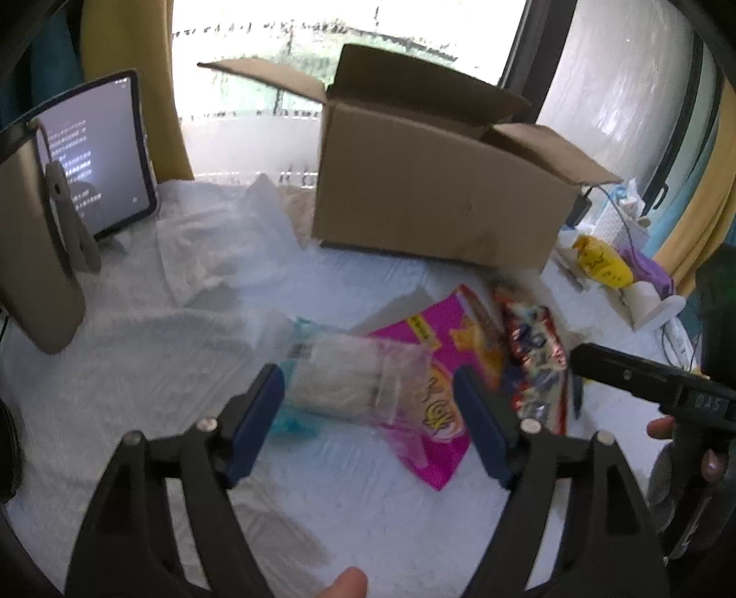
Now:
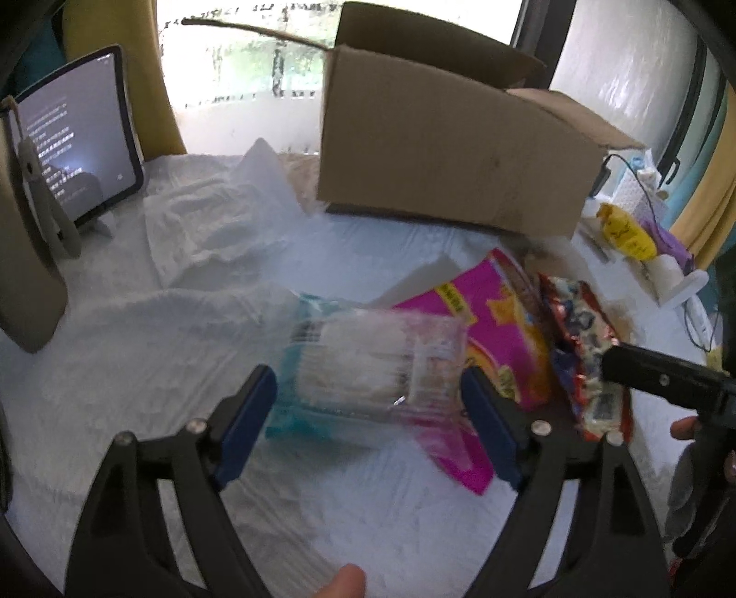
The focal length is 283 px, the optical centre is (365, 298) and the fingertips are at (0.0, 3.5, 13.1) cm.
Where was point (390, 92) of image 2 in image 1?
[378, 146]
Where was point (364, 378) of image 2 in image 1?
[345, 390]
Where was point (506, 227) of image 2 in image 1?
[479, 261]
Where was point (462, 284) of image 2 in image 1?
[430, 316]
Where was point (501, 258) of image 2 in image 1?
[467, 293]
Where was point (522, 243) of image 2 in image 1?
[494, 276]
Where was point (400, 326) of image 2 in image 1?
[375, 350]
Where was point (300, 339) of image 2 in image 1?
[295, 356]
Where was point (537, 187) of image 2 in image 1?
[508, 227]
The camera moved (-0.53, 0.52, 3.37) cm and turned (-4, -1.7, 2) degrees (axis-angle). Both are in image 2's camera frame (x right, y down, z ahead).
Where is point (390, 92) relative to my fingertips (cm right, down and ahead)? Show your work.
Same point in image 1: (378, 146)
Lens distortion: too large to triangulate
Estimated depth: about 13.8 cm
Right of the camera: about 1.5 cm
Down from the camera: about -12.5 cm
From the fingertips = (right, down, depth) - fingertips = (1.5, -12.5, 13.8) - (0.0, 3.5, 13.1) = (1.5, -16.0, 0.7) cm
Would closing now pinch that exact spot? no
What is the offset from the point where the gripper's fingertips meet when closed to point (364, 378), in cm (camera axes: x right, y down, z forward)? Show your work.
Same point in image 1: (345, 390)
Lens distortion: too large to triangulate
Estimated depth: about 10.6 cm
Right of the camera = (x - centre x) * depth / focal length = (364 - 365) * 10.6 / 283 = 0.0 cm
Down from the camera = (y - centre y) * depth / focal length = (378 - 298) * 10.6 / 283 = 3.0 cm
From the fingertips = (right, down, depth) - fingertips = (0.0, 3.0, 10.6) - (0.0, 3.5, 13.1) = (0.0, -0.5, -2.5) cm
Would closing now pinch that exact spot? yes
